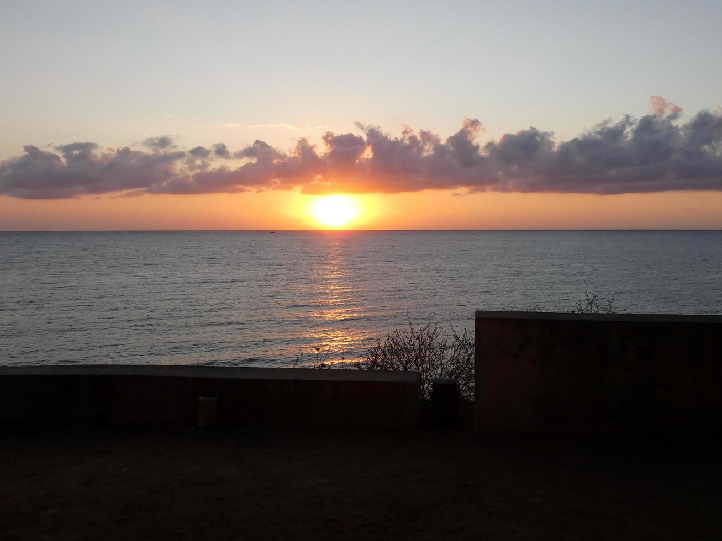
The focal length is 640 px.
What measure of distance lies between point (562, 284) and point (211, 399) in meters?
67.7

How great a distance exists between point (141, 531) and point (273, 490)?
1.14 m

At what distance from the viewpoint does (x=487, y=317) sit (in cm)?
679

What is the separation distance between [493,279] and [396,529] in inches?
2863

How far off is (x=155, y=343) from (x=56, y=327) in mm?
9765

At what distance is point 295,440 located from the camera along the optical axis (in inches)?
264

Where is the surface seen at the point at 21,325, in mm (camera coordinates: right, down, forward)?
(-22638, 3710, 42568)

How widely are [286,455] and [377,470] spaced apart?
0.97 meters

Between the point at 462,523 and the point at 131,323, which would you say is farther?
the point at 131,323

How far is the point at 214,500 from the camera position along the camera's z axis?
516cm

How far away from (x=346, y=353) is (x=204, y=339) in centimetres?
1009

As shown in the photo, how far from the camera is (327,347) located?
115 ft

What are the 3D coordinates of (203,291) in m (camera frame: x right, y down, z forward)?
(-15.95, 2.12, 64.81)

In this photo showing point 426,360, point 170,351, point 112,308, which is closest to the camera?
point 426,360

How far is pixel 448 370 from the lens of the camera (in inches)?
517

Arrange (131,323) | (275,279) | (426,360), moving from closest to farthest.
1. (426,360)
2. (131,323)
3. (275,279)

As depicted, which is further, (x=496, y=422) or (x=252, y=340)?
(x=252, y=340)

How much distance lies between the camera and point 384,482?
557 cm

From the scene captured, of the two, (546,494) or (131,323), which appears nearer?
(546,494)

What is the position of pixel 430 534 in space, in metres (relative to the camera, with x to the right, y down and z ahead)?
(0.49, 1.87, 4.52)

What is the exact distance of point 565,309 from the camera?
46.7m

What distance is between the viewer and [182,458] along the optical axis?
6180 mm

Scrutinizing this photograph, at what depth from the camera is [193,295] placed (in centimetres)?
6050
